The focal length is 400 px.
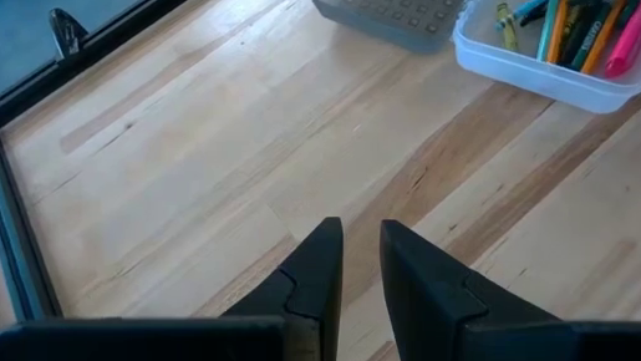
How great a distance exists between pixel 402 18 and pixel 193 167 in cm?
22.6

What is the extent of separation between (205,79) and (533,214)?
0.305m

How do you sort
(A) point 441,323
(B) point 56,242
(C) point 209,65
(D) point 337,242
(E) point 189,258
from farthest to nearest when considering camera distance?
(C) point 209,65 > (B) point 56,242 > (E) point 189,258 > (D) point 337,242 > (A) point 441,323

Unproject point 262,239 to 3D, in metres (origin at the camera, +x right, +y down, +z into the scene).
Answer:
(-0.043, 0.043, 0.300)

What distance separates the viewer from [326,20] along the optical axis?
1.268ft

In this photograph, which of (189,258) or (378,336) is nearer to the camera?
(378,336)

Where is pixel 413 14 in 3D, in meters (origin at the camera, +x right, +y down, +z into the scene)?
(0.084, -0.150, 0.357)

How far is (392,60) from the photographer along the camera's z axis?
348mm

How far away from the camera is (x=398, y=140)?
0.312 m

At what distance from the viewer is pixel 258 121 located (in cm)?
35.1

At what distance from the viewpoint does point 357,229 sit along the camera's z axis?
28.7 centimetres

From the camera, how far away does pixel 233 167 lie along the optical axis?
33.5 cm

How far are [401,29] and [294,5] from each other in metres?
0.121

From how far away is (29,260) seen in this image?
0.318 m

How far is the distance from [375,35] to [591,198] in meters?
0.219

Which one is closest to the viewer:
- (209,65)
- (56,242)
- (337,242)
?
(337,242)

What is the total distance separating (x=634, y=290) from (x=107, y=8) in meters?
2.254

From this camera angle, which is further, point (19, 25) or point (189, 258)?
point (19, 25)

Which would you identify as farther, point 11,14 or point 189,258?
point 11,14

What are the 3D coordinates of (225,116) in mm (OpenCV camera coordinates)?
(-84, -57, 361)

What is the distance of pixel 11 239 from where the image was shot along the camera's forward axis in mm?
328

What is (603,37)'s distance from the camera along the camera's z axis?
0.301m

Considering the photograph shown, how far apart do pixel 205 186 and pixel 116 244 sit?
0.276 feet
